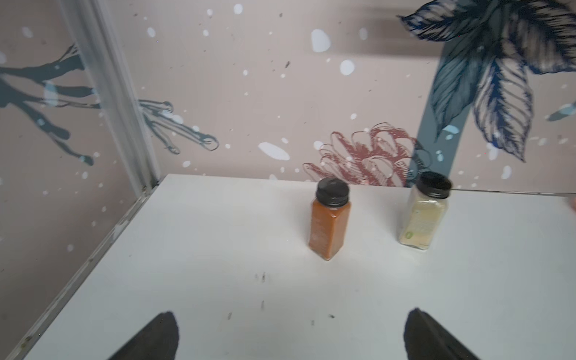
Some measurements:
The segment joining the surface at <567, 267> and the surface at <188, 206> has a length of sixty centimetres.
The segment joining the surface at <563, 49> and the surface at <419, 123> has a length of twenty-three centimetres.
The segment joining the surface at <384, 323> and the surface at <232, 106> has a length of forty centimetres.
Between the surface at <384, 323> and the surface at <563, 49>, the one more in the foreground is the surface at <384, 323>.
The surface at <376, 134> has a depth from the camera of forty-eight centimetres.
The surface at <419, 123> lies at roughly forty-seven centimetres from the camera.
